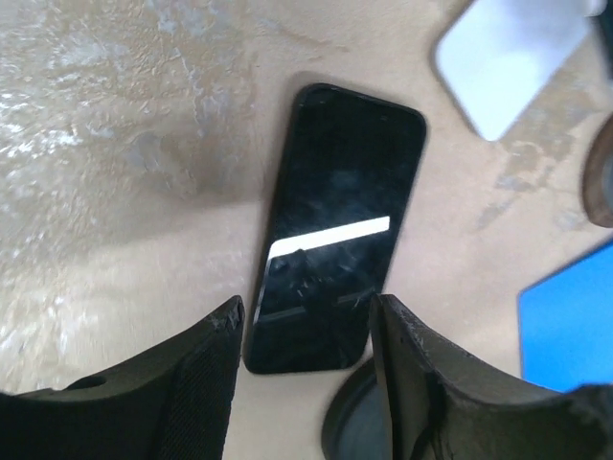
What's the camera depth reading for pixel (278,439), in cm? Close to 24.1 centimeters.
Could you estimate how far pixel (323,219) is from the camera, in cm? That's 19.8 centimeters.
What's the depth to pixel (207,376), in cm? The depth is 10.5 centimeters.
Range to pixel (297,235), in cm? Pixel (297,235) sits about 19.6 centimeters away.
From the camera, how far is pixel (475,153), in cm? About 23.0 centimeters from the camera.
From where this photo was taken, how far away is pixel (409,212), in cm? Pixel (409,212) sits about 22.5 centimeters away.
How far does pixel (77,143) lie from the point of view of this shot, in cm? Around 15.8 centimeters.
